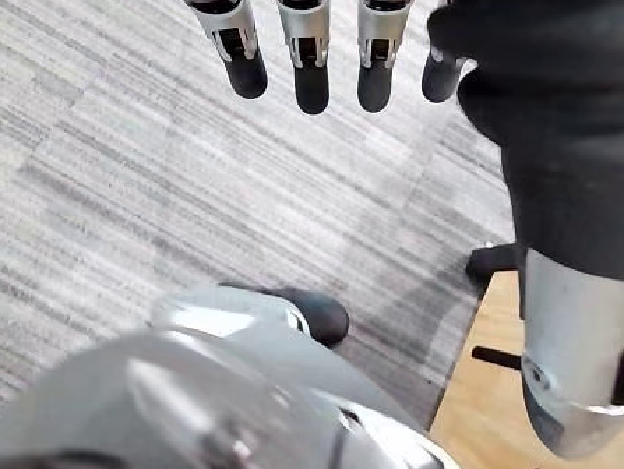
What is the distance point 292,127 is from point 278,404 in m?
0.463

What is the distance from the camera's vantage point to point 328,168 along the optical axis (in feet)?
1.995

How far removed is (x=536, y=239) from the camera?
0.069 meters

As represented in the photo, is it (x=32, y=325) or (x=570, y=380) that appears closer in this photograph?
(x=570, y=380)

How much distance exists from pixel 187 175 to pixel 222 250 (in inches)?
4.41

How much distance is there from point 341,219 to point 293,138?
5.32 inches

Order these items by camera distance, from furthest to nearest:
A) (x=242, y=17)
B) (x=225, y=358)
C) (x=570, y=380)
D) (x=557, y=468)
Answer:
(x=557, y=468) → (x=225, y=358) → (x=242, y=17) → (x=570, y=380)

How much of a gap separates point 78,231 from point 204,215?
0.150 m

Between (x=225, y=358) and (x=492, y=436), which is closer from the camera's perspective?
(x=225, y=358)

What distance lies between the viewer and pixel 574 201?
0.059 meters

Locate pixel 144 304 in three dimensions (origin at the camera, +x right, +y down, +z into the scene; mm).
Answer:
(-208, 87, 563)

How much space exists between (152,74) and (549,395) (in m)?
0.622

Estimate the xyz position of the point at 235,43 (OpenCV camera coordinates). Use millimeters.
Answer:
(-25, -63, 139)

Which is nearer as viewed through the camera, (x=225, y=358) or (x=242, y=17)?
(x=242, y=17)

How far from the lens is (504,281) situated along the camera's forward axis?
0.584 meters

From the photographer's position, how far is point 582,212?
0.196 feet

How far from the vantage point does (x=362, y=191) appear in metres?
0.611

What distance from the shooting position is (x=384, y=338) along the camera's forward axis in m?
0.597

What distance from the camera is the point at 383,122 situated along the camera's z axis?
0.625 m

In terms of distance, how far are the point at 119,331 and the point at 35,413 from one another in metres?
0.304

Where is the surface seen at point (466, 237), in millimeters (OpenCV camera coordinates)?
(237, 5, 626)

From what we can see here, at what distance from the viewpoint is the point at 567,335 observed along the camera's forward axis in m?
0.076

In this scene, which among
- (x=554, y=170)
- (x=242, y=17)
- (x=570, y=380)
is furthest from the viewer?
(x=242, y=17)
